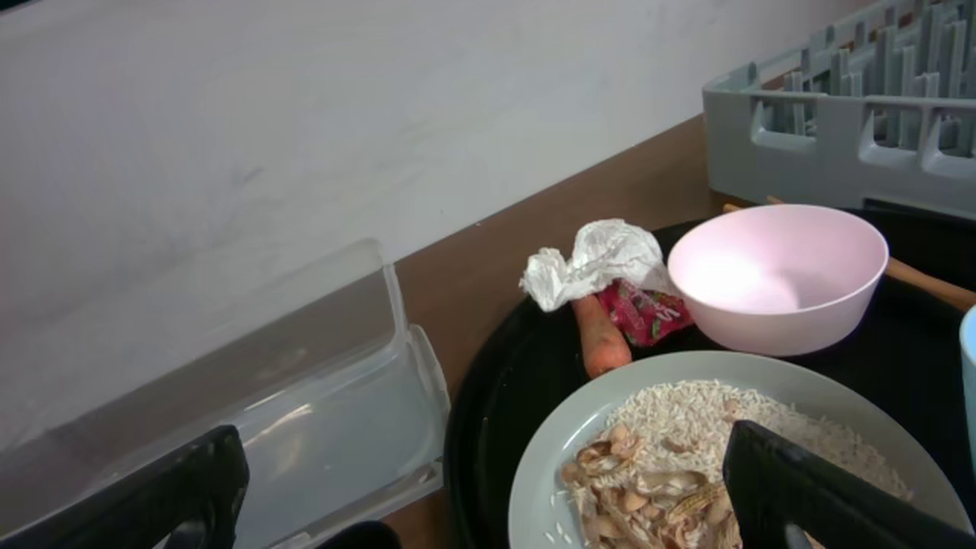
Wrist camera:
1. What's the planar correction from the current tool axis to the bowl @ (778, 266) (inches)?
8.2 to the right; 3.0 down
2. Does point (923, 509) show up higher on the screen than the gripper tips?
no
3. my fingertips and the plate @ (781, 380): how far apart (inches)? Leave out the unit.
9.6
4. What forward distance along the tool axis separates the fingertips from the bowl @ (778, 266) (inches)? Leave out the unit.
9.8
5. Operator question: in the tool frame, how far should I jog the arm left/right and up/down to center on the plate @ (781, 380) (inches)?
6.4 to the right; 4.0 down
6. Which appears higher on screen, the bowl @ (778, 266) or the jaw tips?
the bowl @ (778, 266)
